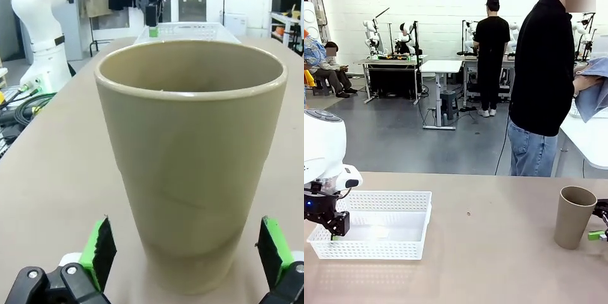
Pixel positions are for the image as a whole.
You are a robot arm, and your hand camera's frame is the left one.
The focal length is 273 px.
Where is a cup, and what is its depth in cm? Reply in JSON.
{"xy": [191, 151], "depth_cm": 9.8}
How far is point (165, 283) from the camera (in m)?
0.182
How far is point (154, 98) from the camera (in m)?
0.082
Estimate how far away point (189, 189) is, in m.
0.111
